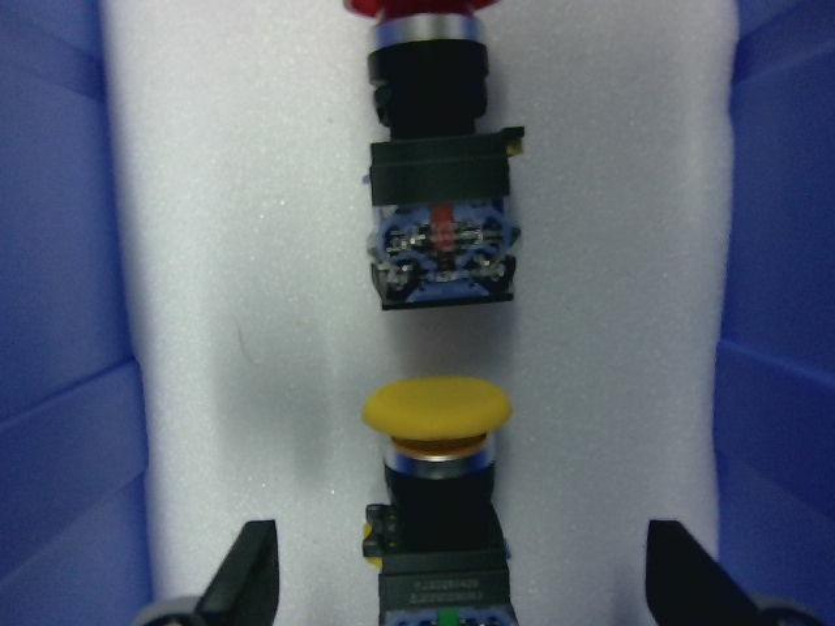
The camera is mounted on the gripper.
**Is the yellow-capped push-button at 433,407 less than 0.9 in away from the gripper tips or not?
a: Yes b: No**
b

